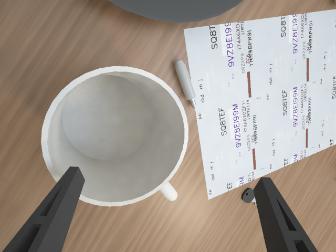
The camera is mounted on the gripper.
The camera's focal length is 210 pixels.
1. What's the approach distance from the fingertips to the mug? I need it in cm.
7.7 cm.
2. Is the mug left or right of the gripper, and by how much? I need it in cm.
5.6 cm left.
